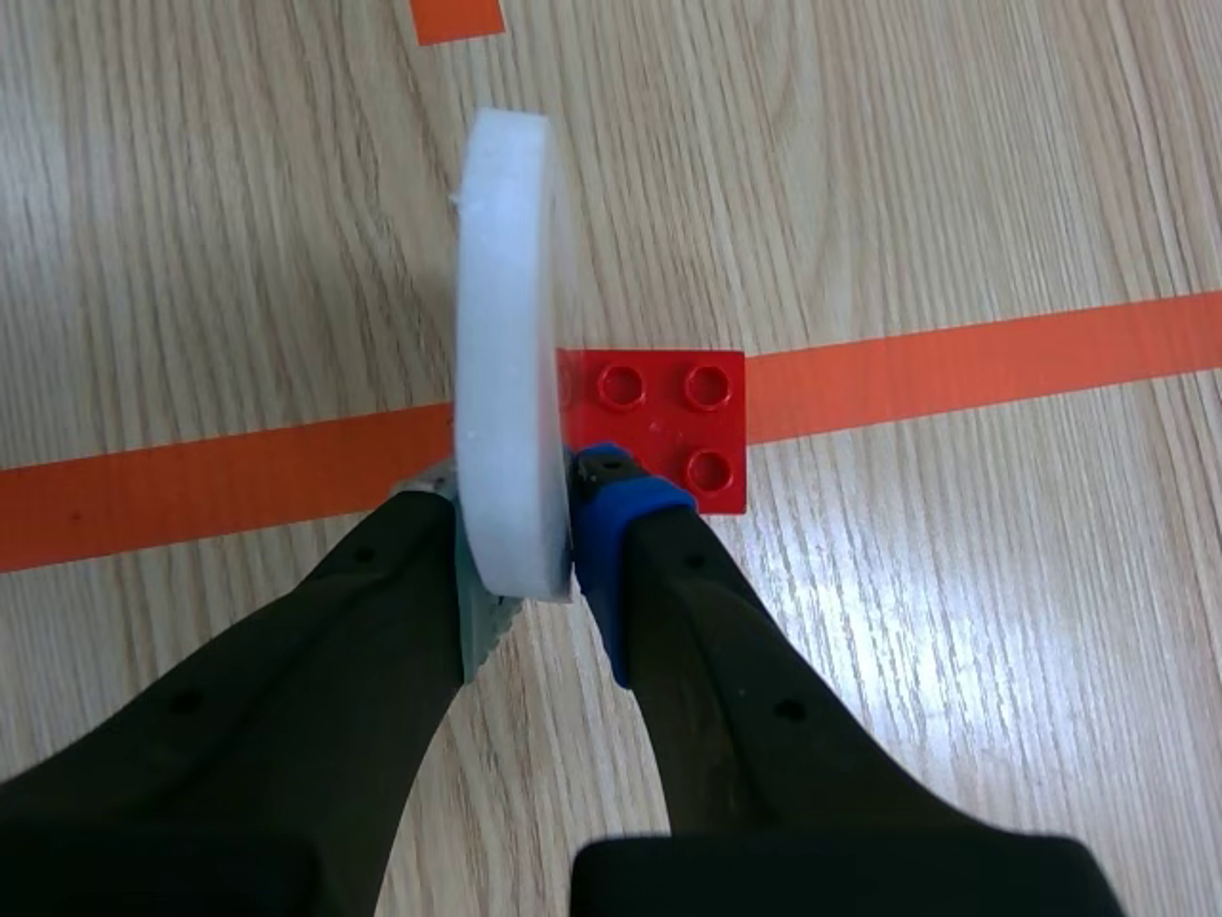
Prompt: nearer the camera? the red brick located at (671, 425) or the fern-leaf tile located at (510, 344)
Response: Of the red brick located at (671, 425) and the fern-leaf tile located at (510, 344), the one in front from the camera's view is the fern-leaf tile.

Prompt: From the image, estimate how long the fern-leaf tile located at (510, 344) really is.
Response: Physically, the fern-leaf tile located at (510, 344) is about 0.062m in length.

